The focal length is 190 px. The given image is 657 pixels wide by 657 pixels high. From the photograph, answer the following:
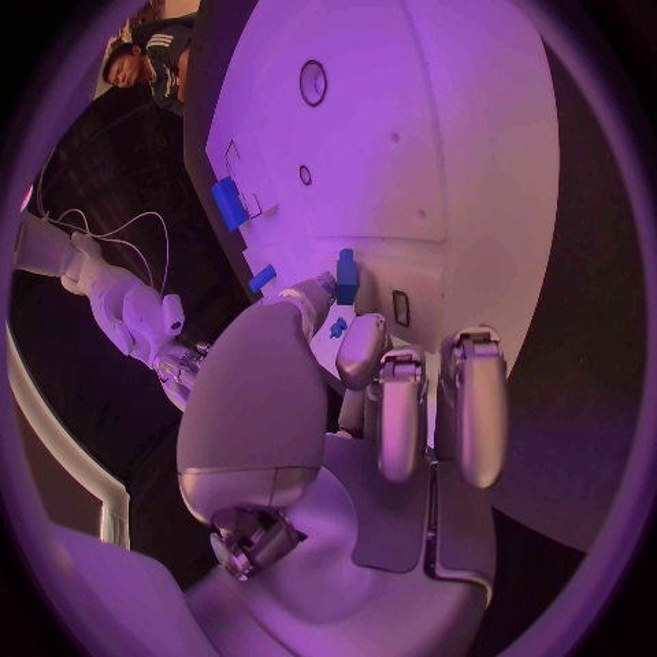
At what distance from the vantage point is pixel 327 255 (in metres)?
0.16

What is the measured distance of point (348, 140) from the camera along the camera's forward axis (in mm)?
81

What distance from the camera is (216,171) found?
0.23 metres

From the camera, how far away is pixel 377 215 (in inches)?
3.82

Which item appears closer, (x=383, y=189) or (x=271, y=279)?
(x=383, y=189)

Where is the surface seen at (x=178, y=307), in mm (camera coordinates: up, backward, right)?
(33, -260, -265)

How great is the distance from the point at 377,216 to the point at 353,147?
0.03 metres

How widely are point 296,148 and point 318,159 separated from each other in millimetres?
23

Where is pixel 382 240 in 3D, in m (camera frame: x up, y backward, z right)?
(0.047, -0.113, 0.033)

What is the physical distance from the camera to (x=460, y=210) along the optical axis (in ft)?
0.22

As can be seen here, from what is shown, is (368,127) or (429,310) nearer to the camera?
(368,127)

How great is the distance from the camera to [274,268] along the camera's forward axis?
23.5cm

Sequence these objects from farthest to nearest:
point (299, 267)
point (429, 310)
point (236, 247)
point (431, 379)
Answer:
point (236, 247), point (299, 267), point (431, 379), point (429, 310)

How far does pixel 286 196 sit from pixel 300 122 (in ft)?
0.22

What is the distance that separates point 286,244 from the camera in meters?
0.20

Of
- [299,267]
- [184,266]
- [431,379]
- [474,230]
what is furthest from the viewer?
[184,266]

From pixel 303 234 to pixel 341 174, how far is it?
0.267 ft

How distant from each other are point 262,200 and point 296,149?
6.8cm

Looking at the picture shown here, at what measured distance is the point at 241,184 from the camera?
0.541 ft

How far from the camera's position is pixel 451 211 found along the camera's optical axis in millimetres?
72

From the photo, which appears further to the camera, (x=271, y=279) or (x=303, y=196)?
(x=271, y=279)

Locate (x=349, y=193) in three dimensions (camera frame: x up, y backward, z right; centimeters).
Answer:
(6.6, -10.1, 1.1)

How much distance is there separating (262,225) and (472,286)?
0.785 feet
